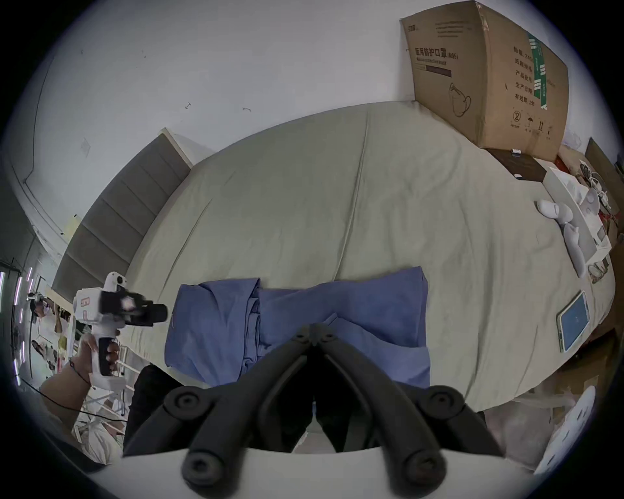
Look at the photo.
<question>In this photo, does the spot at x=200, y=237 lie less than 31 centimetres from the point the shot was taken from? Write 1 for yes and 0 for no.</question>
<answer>0</answer>
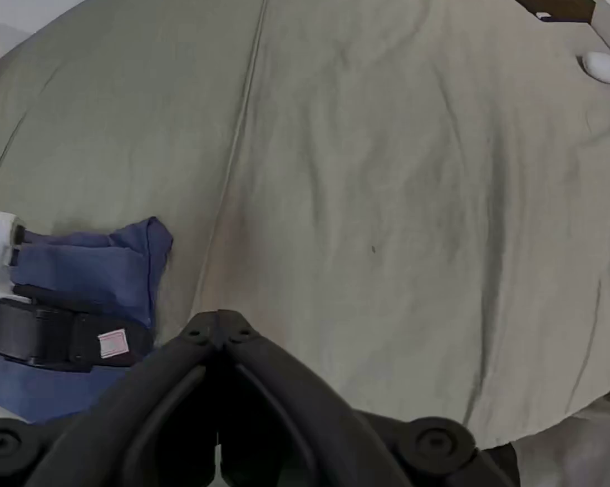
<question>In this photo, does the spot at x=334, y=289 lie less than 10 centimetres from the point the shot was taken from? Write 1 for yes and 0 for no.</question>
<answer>0</answer>
